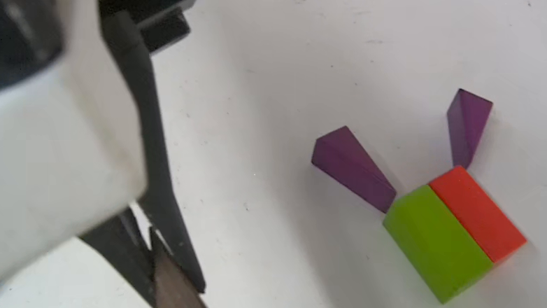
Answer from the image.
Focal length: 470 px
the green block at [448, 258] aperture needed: 3.8 centimeters
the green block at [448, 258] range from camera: 28.5 centimeters
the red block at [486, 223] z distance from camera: 29.8 centimeters
